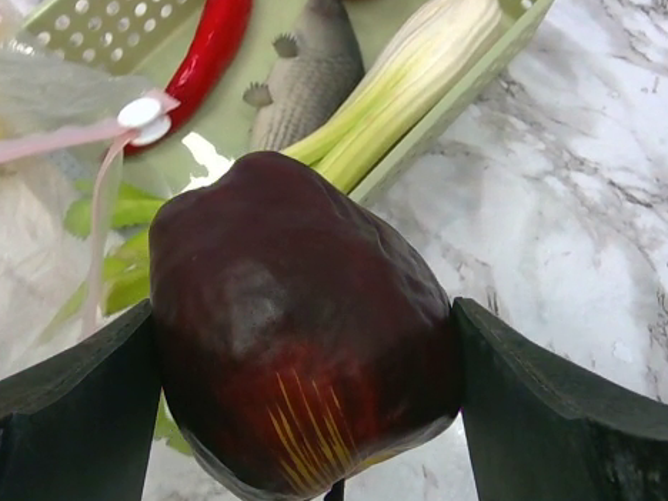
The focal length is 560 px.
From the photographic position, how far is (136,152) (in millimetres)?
369

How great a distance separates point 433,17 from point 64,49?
0.728 feet

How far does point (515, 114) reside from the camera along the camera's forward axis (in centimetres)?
37.1

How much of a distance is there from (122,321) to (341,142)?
0.190 m

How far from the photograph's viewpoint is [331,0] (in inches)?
13.86

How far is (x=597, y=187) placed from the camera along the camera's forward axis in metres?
0.357

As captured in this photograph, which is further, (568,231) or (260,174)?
(568,231)

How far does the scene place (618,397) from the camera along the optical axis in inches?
3.18

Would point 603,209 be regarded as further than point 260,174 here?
Yes

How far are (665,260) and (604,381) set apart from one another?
30.2 centimetres

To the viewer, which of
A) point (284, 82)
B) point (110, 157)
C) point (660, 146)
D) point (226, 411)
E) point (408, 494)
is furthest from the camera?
point (660, 146)

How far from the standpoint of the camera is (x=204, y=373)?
109 millimetres

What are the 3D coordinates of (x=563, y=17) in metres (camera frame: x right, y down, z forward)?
(0.162, -0.164, 0.388)

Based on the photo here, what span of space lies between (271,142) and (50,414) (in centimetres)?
26.6

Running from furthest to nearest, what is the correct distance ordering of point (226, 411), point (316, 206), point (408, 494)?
1. point (408, 494)
2. point (316, 206)
3. point (226, 411)

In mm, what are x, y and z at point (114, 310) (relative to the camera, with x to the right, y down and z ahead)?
(-93, 25, 237)

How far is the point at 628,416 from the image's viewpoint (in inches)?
2.80

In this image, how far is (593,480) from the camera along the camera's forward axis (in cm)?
6.7

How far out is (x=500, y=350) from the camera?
0.342ft

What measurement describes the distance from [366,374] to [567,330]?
0.875ft

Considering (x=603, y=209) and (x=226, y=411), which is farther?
(x=603, y=209)

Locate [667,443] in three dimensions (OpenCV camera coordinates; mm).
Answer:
(31, 18, 51)
